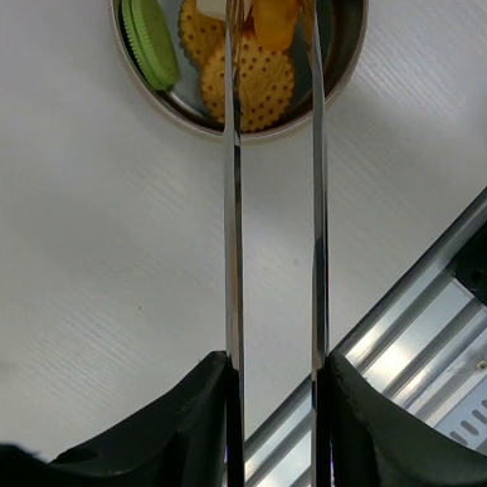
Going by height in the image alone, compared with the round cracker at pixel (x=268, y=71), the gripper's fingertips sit lower.
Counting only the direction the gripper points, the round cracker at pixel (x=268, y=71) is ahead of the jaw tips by 15.5 cm.
